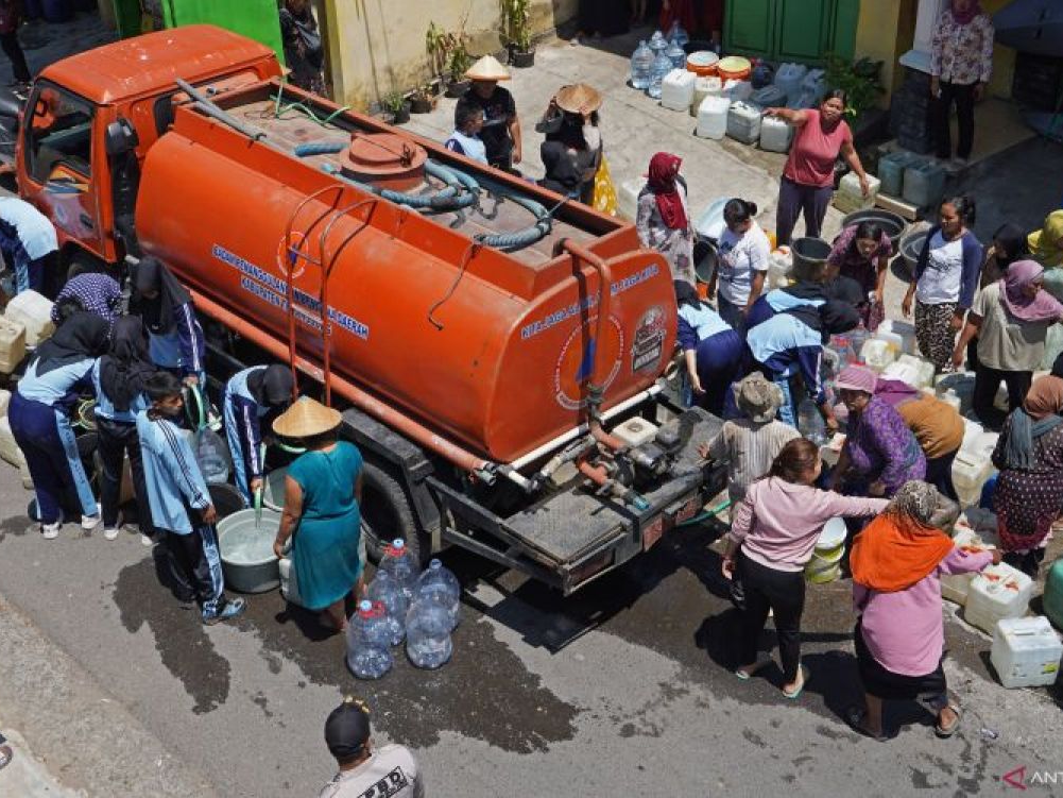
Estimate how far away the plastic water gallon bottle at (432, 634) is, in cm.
737.1
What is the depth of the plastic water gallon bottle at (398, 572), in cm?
753.1
